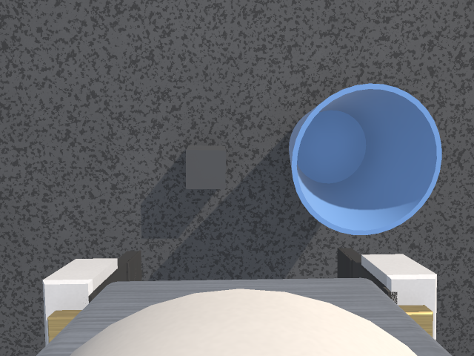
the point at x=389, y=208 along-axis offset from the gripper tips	81 mm
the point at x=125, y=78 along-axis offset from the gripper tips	122 mm
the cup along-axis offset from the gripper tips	135 mm
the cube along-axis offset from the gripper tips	107 mm
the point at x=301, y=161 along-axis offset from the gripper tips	135 mm
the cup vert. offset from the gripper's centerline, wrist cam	48 mm up
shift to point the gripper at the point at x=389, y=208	96 mm right, then 17 mm up
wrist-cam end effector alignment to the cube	23 mm left, then 42 mm up
